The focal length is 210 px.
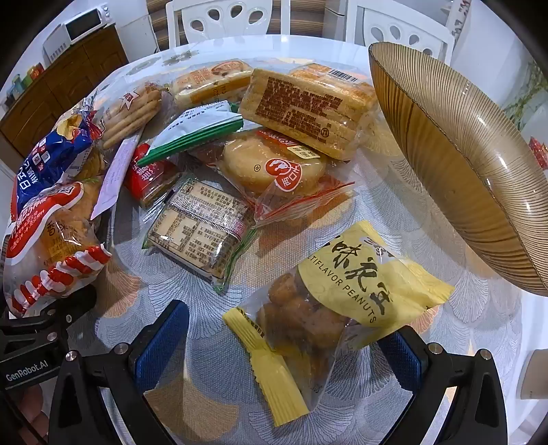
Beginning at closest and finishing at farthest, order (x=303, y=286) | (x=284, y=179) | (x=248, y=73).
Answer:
(x=303, y=286)
(x=284, y=179)
(x=248, y=73)

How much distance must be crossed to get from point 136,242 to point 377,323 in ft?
0.47

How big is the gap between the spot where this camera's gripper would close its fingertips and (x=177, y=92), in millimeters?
186

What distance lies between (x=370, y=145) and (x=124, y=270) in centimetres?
20.4

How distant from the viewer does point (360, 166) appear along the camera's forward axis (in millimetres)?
138

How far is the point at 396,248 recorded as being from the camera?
116 mm

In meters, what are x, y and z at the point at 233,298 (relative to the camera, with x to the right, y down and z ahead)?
(-0.022, 0.030, 0.109)

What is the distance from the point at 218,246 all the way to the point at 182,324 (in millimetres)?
47

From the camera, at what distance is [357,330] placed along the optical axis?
71mm

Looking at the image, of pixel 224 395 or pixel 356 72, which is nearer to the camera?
pixel 224 395

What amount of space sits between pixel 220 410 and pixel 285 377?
0.05 m

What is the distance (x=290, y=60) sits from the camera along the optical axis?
220 millimetres

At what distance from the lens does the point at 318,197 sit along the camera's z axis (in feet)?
0.40

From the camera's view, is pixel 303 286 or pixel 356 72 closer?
pixel 303 286

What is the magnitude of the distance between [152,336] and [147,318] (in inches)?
1.69

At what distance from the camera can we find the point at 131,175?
12.8 cm

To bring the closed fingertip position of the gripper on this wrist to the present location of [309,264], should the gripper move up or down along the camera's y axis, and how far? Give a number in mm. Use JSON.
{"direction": "up", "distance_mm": 27}

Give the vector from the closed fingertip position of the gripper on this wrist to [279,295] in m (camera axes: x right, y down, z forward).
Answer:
(0.001, -0.014, -0.041)

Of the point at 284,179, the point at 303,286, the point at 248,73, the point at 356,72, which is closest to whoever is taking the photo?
the point at 303,286

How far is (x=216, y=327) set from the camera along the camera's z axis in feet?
0.34

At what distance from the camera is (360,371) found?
0.09 meters

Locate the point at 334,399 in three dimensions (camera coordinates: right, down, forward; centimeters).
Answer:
(3.2, 8.6, 8.8)

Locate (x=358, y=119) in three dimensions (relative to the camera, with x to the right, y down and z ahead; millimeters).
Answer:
(47, -69, 98)

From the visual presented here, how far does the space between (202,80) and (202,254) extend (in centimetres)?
15.4

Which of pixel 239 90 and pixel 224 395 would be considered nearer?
pixel 224 395

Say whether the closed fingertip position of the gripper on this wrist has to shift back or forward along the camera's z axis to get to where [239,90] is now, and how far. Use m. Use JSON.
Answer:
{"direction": "forward", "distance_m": 0.028}

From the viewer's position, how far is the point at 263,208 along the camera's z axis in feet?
0.37
